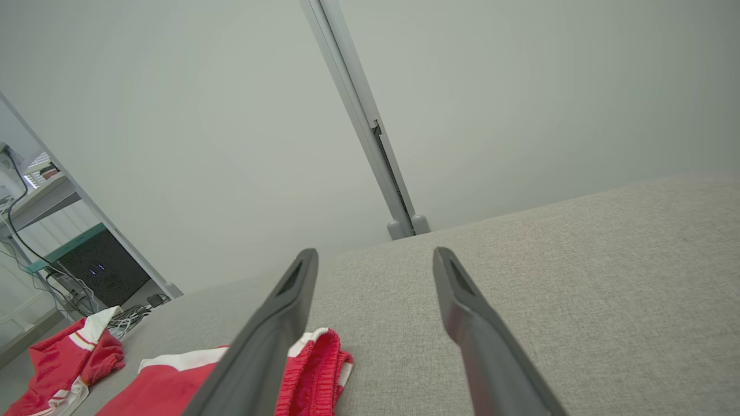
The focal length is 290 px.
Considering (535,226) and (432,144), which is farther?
(432,144)

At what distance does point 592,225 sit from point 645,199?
0.257ft

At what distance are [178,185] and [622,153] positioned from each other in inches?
45.95

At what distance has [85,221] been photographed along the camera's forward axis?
2089 millimetres

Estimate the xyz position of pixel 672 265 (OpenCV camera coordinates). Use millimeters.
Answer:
(251, 29, 225)

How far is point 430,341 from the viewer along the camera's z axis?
254mm

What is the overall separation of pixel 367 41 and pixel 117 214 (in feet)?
3.351

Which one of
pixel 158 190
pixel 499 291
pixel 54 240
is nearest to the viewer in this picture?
pixel 499 291

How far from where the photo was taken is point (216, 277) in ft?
3.453

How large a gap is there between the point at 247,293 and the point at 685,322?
52.5 cm

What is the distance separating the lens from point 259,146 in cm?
74.9

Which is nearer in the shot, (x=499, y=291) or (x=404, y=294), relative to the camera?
(x=499, y=291)

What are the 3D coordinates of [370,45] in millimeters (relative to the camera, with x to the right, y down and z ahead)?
(1, -385, 585)

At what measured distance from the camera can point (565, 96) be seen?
0.566 m

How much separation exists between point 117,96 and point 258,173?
430 millimetres

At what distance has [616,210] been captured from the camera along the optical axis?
31.5 cm

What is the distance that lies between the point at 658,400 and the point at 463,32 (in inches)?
24.45

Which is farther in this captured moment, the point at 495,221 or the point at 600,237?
the point at 495,221

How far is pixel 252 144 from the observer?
2.463ft

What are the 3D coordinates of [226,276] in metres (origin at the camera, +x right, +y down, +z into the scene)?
(-0.525, 0.167, 1.037)

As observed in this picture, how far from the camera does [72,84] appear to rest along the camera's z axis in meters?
0.744

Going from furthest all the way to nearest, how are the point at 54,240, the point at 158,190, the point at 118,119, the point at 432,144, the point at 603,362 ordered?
1. the point at 54,240
2. the point at 158,190
3. the point at 118,119
4. the point at 432,144
5. the point at 603,362

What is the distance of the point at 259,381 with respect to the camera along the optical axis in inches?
2.54
